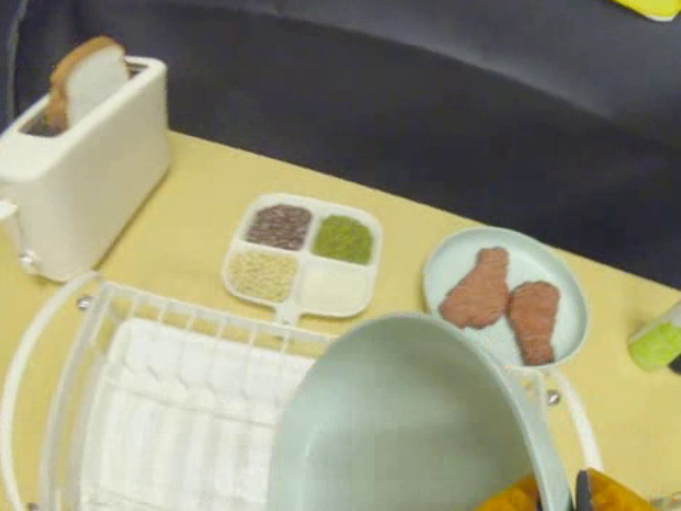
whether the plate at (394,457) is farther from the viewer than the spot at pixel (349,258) No.
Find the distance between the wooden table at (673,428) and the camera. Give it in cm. ~39.7cm.
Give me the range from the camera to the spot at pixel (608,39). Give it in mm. ~450mm.
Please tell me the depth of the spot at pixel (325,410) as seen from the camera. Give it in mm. ~246mm.
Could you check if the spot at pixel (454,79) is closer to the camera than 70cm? Yes.
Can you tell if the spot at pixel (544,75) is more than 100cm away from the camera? No.
